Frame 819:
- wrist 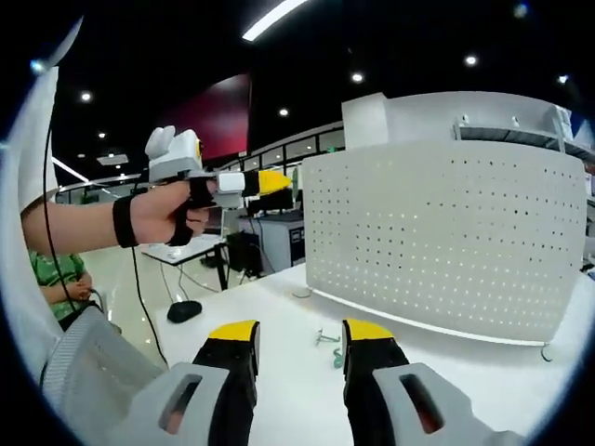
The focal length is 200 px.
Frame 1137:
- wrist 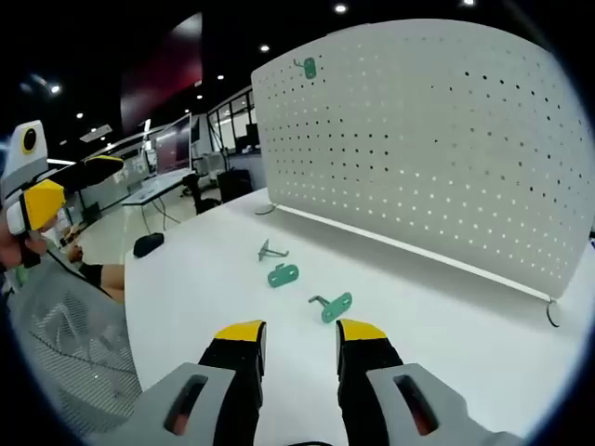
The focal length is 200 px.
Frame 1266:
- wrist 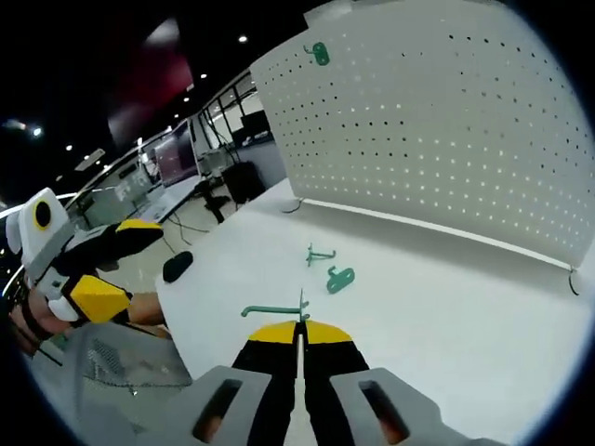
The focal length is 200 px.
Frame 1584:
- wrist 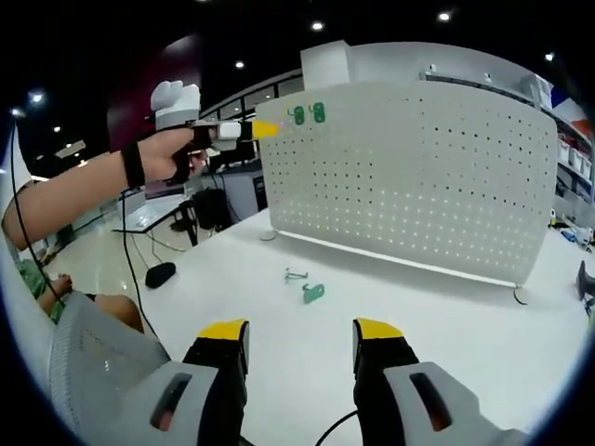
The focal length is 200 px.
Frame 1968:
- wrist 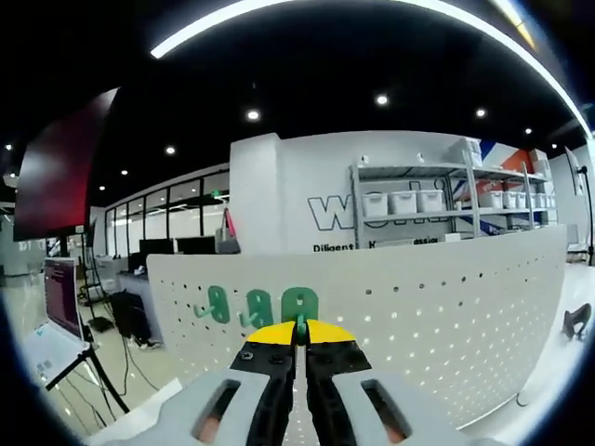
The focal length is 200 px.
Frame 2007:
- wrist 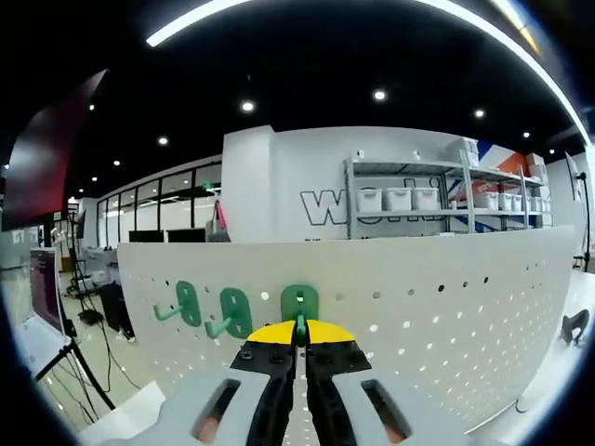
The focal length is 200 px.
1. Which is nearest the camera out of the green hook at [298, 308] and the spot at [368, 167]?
green hook at [298, 308]
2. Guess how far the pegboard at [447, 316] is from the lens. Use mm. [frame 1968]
141
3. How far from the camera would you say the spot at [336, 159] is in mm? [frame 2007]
2520
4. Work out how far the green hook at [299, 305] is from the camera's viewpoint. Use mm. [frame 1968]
121
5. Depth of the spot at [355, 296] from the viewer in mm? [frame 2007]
123
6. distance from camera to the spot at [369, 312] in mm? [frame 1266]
216
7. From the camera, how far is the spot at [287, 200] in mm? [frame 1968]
2702
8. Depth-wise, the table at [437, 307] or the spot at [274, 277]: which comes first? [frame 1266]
table at [437, 307]
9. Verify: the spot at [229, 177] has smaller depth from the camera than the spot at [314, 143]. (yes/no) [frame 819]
Yes
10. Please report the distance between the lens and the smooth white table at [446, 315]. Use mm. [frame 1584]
238
